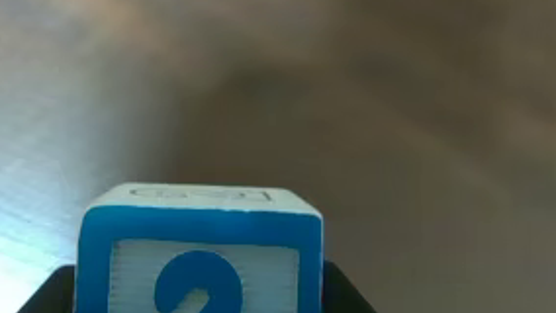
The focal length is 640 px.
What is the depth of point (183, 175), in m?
0.149
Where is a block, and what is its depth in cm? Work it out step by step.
Location: (198, 265)
Endpoints: (74, 302), (320, 310)
Size in pixels = sqrt((320 - 74)^2 + (310 - 302)^2) = 246 px
Real size ≈ 3.0 cm
Distance = focal length * real size / size in pixels = 640 * 3.0 / 246 = 7.8 cm
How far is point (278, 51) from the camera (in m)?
0.152
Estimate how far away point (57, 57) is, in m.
0.150
